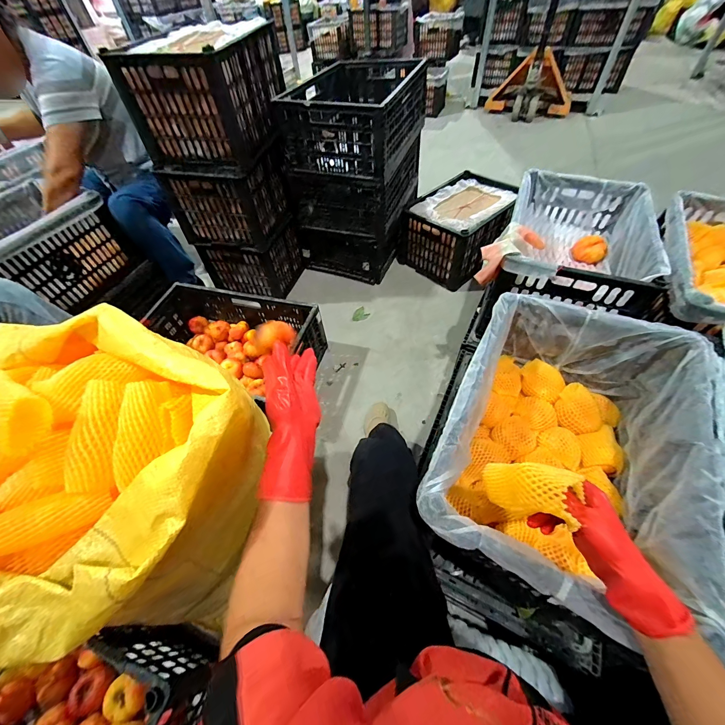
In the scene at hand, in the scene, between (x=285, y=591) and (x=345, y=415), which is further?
(x=345, y=415)

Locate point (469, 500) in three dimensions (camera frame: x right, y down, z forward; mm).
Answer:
(201, 259, 591)

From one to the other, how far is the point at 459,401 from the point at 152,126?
49.98 inches

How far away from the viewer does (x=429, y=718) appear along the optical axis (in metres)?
0.230

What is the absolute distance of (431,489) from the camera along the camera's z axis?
0.458m

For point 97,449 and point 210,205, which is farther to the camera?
point 210,205

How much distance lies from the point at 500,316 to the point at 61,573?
746 millimetres

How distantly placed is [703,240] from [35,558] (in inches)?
58.54

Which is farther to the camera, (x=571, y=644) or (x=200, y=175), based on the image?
(x=200, y=175)

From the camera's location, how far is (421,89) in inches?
50.34

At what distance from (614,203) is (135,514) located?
4.431ft

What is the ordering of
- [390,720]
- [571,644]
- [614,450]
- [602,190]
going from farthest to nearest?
[602,190], [614,450], [571,644], [390,720]

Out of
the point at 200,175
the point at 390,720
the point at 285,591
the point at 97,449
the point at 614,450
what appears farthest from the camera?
the point at 200,175

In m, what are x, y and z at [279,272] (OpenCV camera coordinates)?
(-0.386, -0.422, 1.472)

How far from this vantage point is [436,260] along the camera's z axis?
143.8 centimetres

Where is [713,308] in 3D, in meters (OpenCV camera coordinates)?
(0.682, -0.105, 0.612)

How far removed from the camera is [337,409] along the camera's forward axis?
1153mm

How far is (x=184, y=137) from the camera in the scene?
1.022 metres

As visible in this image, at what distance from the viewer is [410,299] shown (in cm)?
146.5

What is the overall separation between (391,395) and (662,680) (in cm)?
88.9

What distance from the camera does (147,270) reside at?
1416 millimetres

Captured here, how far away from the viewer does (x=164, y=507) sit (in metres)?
0.299

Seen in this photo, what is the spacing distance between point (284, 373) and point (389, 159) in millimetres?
1098
